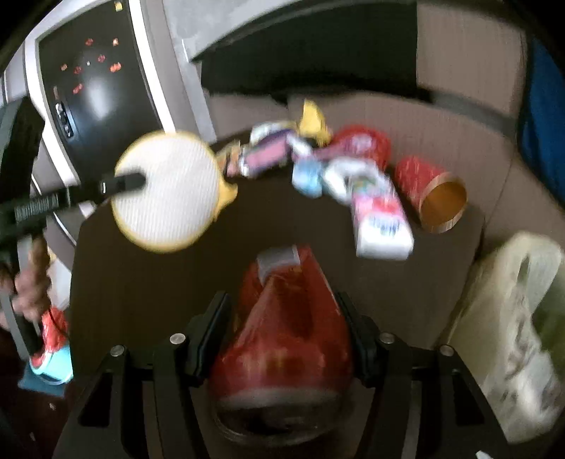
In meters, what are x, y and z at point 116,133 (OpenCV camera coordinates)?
(-1.555, -0.994, 1.423)

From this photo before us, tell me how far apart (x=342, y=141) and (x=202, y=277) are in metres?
0.214

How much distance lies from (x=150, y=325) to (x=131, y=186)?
127 mm

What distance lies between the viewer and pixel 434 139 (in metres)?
0.220

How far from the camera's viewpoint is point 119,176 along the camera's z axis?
12.9 centimetres

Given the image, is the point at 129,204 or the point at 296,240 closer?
the point at 129,204

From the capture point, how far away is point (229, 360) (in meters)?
0.067

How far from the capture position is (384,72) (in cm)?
20.3

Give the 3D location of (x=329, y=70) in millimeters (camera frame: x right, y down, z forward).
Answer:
(76, -266, 260)

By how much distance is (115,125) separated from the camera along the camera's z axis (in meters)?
1.376

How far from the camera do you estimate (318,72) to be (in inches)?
10.89

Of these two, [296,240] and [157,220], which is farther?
[296,240]

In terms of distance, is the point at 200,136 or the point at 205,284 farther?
the point at 200,136

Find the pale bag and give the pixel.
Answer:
(512, 335)

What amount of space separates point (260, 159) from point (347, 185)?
13.9 centimetres

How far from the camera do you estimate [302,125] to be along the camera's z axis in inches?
8.92

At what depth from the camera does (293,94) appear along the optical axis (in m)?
0.355

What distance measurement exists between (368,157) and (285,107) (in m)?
0.306
